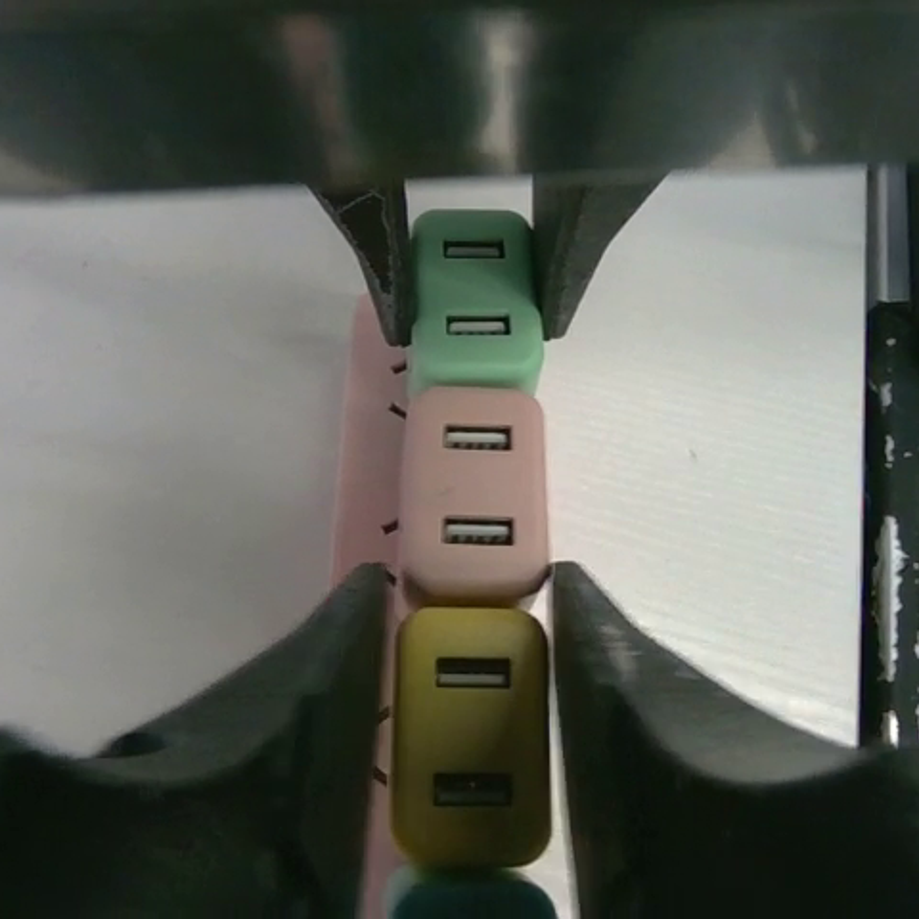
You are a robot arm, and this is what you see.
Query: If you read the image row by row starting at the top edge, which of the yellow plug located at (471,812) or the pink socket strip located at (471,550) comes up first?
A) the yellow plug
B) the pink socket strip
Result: B) the pink socket strip
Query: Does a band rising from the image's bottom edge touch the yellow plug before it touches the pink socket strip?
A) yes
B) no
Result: A) yes
